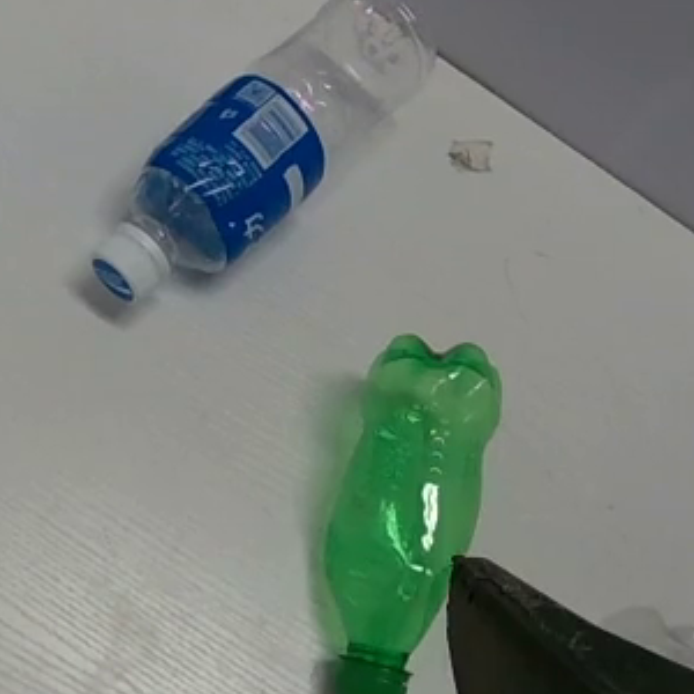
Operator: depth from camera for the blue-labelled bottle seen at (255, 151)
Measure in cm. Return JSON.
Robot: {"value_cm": 39.8}
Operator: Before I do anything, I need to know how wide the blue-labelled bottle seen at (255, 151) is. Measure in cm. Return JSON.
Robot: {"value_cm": 6.1}
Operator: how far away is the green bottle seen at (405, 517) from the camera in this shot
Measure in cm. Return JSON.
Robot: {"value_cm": 37.8}
